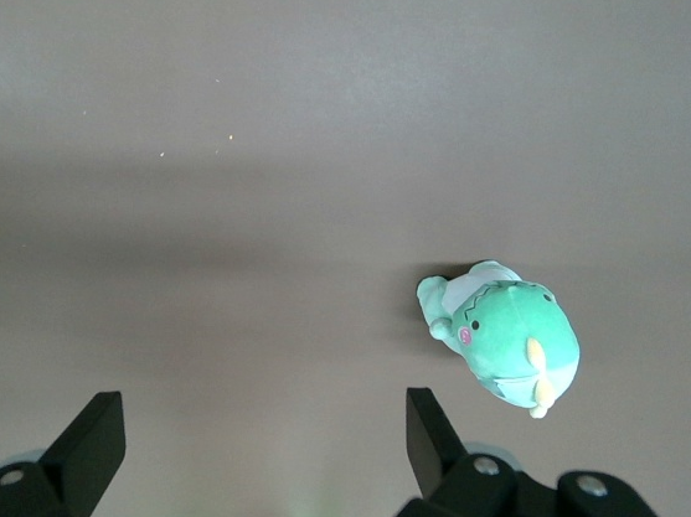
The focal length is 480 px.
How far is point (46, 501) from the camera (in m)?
0.09
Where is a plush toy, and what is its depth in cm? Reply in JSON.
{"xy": [505, 321], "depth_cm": 41.2}
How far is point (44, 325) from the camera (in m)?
0.60
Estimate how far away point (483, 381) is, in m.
0.43
